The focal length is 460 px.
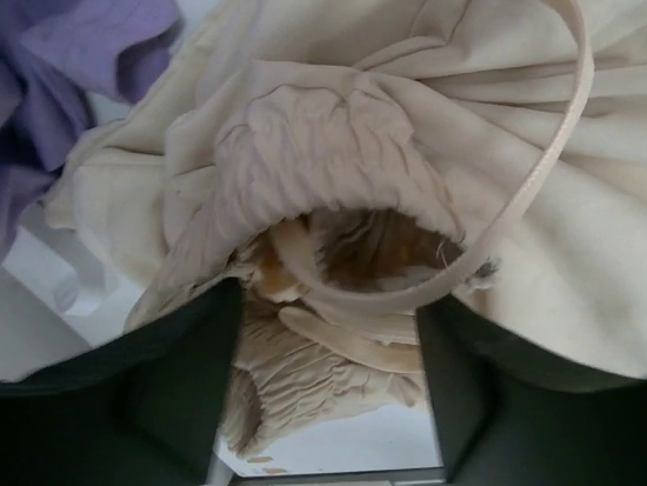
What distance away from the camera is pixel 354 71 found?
0.138m

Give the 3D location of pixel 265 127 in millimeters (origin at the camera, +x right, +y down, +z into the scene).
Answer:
(-16, -33, 130)

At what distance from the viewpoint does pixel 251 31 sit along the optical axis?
5.90 inches

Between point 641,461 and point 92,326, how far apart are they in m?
0.362

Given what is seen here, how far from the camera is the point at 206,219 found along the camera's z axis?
5.31 inches

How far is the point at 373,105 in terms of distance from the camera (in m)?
0.131

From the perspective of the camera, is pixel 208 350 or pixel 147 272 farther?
pixel 147 272

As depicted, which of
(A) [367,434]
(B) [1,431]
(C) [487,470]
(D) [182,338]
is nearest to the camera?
(B) [1,431]

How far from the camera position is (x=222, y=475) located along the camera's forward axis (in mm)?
457

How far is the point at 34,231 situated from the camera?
25.8 centimetres

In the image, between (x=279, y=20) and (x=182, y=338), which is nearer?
(x=182, y=338)

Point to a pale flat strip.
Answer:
(552, 148)

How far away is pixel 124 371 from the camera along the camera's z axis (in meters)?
0.077

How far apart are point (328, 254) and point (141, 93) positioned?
107 mm

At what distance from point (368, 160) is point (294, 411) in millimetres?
99

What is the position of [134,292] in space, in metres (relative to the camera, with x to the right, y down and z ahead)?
(-0.121, 0.032, 0.299)

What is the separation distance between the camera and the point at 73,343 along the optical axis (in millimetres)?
361

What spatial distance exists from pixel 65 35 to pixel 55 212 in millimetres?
84
